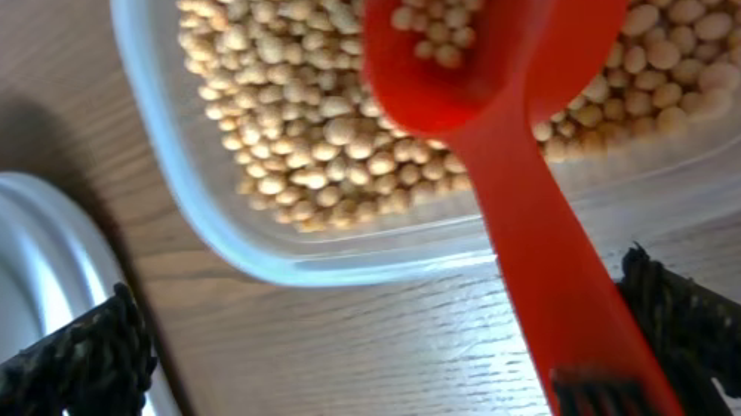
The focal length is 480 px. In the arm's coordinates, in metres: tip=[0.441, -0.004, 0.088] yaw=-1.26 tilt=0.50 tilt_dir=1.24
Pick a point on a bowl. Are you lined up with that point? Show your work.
Bowl: pixel (669, 184)
Where the gripper would land: (405, 278)
Gap right in the picture ≈ 0.053 m
Gap up in the picture ≈ 0.027 m
Picture right, in the arm's axes = (cos(yaw), sin(yaw)) = (cos(-1.26), sin(-1.26)) = (0.306, -0.952)
Picture up, in the arm's axes = (-sin(yaw), cos(yaw)) = (0.952, 0.306)
Move = gap right × picture right + gap up × picture up = 0.053 × (0.306, -0.952) + 0.027 × (0.952, 0.306) = (0.042, -0.042) m
Target = tip + move = (0.441, -0.004) + (0.042, -0.042) = (0.483, -0.046) m
Length of the move = √(0.042² + (-0.042)²) = 0.059 m
Lined up (within 0.02 m)? 0.059 ≥ 0.02, so no
